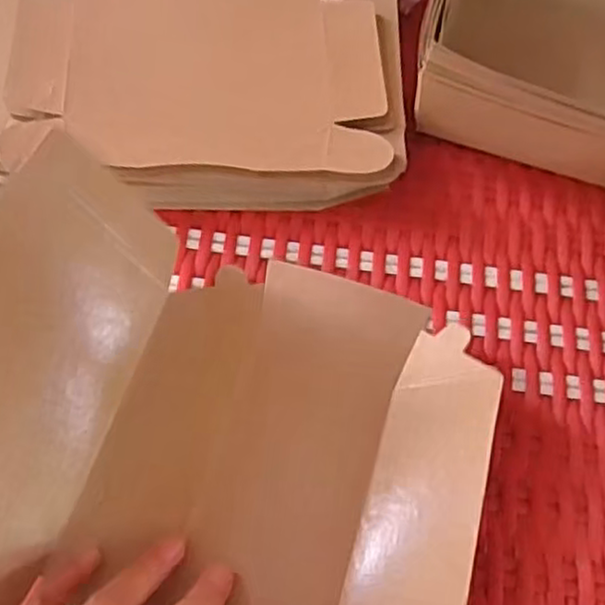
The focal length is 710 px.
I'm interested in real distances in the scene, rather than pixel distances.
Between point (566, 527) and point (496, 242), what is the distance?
150 mm

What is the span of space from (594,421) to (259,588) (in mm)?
177

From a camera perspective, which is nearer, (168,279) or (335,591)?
(335,591)

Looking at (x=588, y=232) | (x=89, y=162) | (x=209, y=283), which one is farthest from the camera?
(x=588, y=232)

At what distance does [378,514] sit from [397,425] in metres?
0.04

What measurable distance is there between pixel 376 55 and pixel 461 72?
0.205 feet

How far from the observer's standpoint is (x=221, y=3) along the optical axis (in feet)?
1.38

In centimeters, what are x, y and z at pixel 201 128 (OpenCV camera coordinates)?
(-5.4, -9.1, 37.5)

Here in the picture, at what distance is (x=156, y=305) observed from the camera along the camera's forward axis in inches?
13.23

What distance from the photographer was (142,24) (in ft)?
1.32

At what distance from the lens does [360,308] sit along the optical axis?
1.172 ft

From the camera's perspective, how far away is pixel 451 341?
1.112 ft

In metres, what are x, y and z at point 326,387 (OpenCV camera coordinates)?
(0.010, 0.041, 0.336)

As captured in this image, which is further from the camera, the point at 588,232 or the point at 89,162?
the point at 588,232

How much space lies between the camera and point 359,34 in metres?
0.41

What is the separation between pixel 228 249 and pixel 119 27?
14.4 cm

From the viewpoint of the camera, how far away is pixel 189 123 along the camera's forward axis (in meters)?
0.38

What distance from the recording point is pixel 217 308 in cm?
34.8

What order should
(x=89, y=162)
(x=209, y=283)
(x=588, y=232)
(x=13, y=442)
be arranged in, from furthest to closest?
(x=588, y=232)
(x=209, y=283)
(x=89, y=162)
(x=13, y=442)

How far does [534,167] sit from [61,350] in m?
0.28

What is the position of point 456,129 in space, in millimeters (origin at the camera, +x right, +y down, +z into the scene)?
(84, -94, 403)

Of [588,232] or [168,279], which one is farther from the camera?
[588,232]

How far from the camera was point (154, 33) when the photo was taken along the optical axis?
0.40 metres
